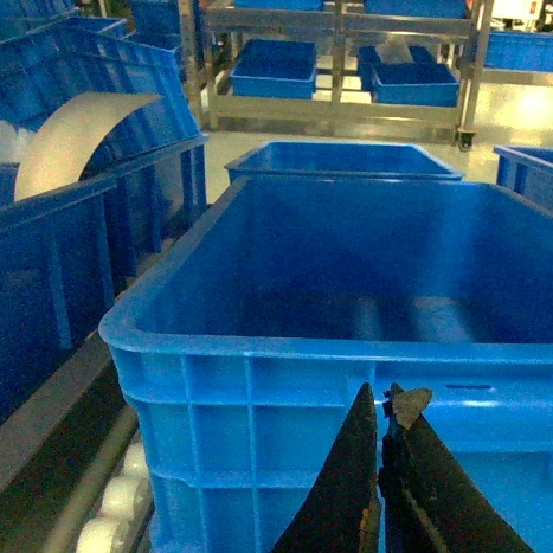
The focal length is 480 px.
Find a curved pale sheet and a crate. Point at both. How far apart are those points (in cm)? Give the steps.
Curved pale sheet: pixel (69, 136), depth: about 51.9 cm
Crate: pixel (454, 289), depth: about 64.0 cm
Difference in the image plane: about 47.6 cm
Depth difference = 64.0 - 51.9 = 12.1 cm
Total distance = sqrt(difference in the image plane^2 + depth difference^2) = sqrt(47.6^2 + 12.1^2) = 49.1 cm
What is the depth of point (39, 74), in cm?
56.5
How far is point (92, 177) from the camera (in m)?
0.523
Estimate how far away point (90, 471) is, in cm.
38.4
